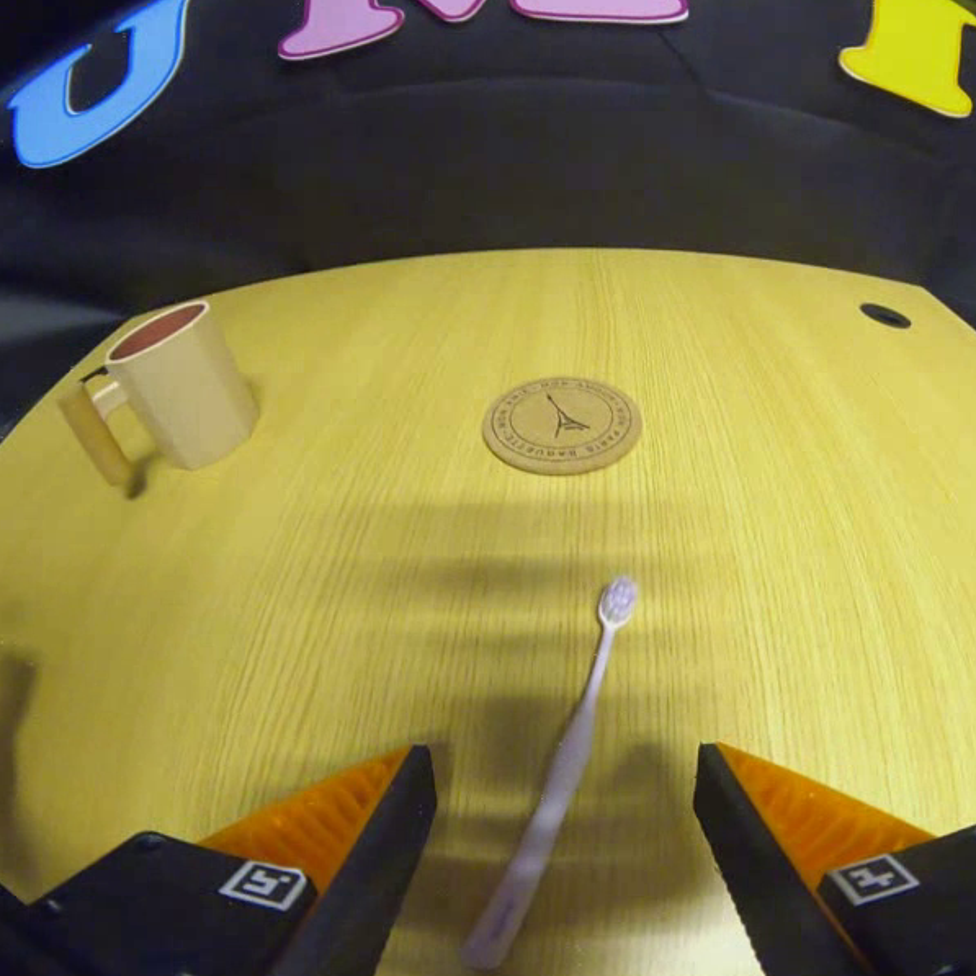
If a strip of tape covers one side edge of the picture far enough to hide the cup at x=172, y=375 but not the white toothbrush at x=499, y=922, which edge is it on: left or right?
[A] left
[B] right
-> [A] left
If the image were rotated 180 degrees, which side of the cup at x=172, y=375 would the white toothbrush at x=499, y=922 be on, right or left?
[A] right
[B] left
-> [B] left
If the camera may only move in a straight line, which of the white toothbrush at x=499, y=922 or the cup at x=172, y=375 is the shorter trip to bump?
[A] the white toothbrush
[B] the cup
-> [A] the white toothbrush
